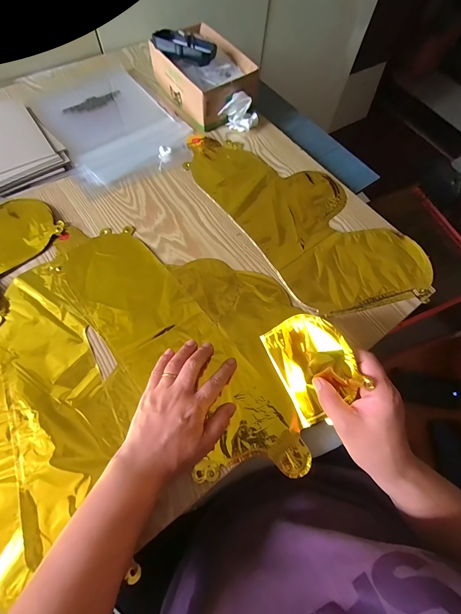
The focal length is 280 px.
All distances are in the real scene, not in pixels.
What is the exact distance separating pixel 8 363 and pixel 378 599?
41.8 centimetres

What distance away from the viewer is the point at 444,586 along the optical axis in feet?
0.58

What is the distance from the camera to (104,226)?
1.420 feet

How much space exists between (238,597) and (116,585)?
0.338 feet

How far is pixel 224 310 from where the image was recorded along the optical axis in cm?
38.5

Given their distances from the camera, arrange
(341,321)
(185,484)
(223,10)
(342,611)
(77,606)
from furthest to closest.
(223,10)
(341,321)
(185,484)
(77,606)
(342,611)

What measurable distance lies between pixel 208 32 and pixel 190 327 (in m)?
0.60

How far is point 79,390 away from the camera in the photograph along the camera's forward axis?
1.096 ft

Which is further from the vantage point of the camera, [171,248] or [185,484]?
[171,248]

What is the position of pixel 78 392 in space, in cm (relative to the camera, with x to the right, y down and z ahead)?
(-18.1, 10.2, 33.3)

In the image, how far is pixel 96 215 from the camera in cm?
44.3

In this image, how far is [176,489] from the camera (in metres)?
0.30

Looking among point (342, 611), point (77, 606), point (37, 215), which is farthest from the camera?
point (37, 215)

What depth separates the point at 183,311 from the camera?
14.89 inches

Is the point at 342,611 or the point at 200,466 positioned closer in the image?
the point at 342,611

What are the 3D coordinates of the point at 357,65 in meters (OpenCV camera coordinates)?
(0.561, -1.071, 1.239)

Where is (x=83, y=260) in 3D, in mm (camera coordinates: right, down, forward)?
(-214, -68, 407)

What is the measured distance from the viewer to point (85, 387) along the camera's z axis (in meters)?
0.34

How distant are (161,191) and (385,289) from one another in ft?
1.27

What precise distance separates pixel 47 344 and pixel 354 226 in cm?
48.2

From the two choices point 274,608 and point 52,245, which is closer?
point 274,608

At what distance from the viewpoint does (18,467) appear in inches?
11.66

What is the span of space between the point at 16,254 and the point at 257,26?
0.93 meters
